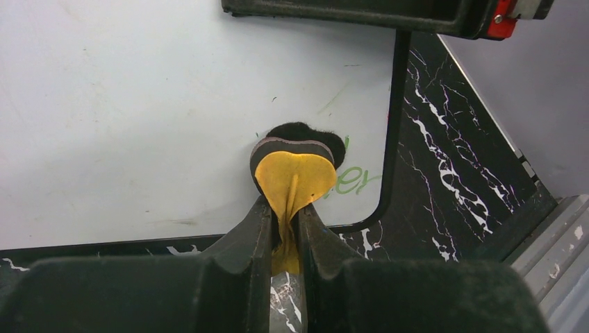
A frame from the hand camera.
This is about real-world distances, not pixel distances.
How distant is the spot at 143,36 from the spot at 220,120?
4.2 centimeters
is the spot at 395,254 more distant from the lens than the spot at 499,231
no
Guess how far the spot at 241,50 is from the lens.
11.6 centimeters
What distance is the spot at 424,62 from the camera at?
36.7 centimeters
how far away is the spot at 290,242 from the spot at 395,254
18.7 centimeters
